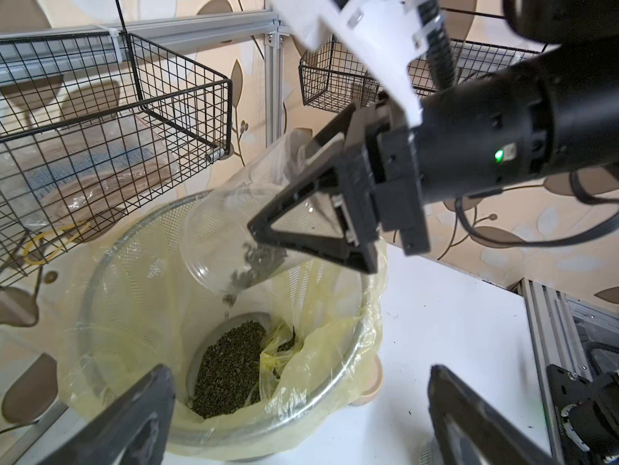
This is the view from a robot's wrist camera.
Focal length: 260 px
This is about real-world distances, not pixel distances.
- dist the spot at pixel (397, 317) to the spot at pixel (541, 248)?
- 381 mm
- Let me check the distance from the spot at pixel (87, 71) to the spot at pixel (601, 124).
- 444 mm
- I'm trying to tell which is farther from the camera, the spot at pixel (397, 317) or the spot at pixel (601, 124).
- the spot at pixel (397, 317)
- Can you estimate how far the spot at pixel (548, 372) is from the spot at pixel (405, 82)?
- 634 mm
- depth of the spot at pixel (87, 71)
- 289 mm
- For this image, is the spot at pixel (229, 343) less than 200 mm away from the camera? Reply YES or NO.
- NO
- The spot at pixel (541, 248) vs the spot at pixel (548, 372), which is nearer the lens?
- the spot at pixel (548, 372)
- The spot at pixel (405, 82): more than 210 mm from the lens or not? Reply YES or NO.
- NO
